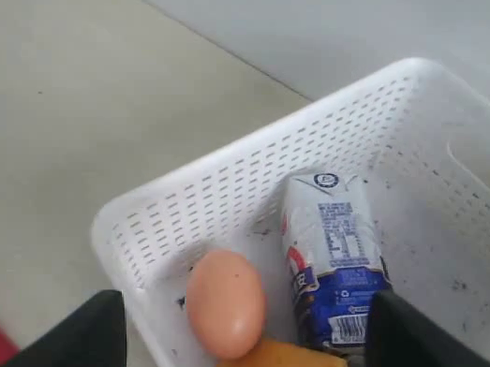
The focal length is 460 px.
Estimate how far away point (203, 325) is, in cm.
21.4
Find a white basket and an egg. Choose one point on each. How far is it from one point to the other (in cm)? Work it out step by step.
White basket: pixel (409, 127), depth ≈ 29.0 cm
Egg: pixel (224, 291), depth ≈ 22.2 cm
Difference in the image plane ≈ 14.4 cm
Depth difference = 29.0 - 22.2 = 6.8 cm
Distance = √(difference in the image plane² + depth difference²) = √(14.4² + 6.8²) = 15.9 cm
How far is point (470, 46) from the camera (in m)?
0.262
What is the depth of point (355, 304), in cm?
22.0
